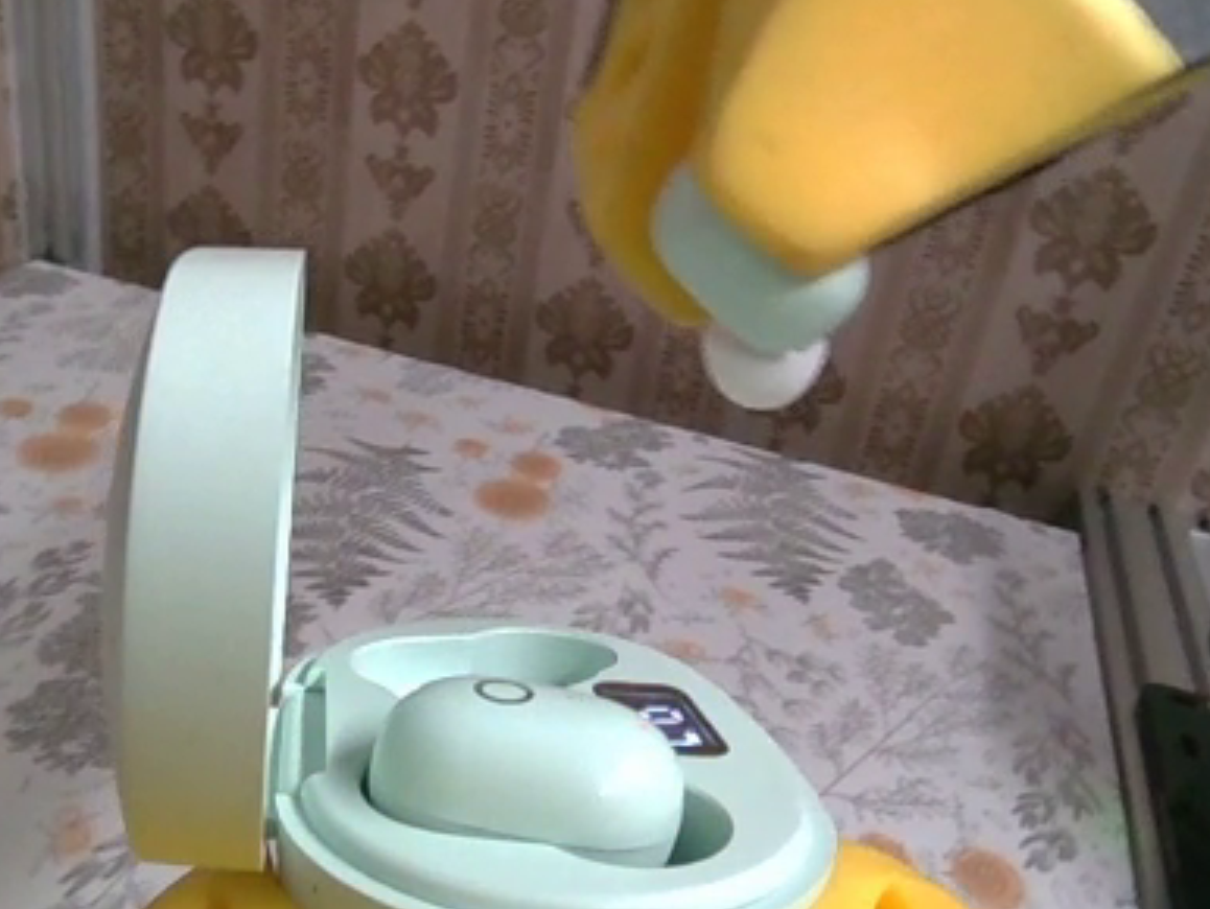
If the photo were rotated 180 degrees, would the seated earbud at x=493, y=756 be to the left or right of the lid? left
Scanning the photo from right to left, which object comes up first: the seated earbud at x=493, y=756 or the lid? the seated earbud
